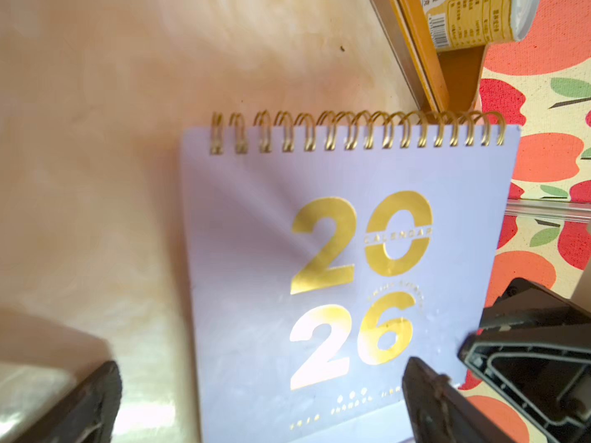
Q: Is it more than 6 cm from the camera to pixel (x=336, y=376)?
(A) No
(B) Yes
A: B
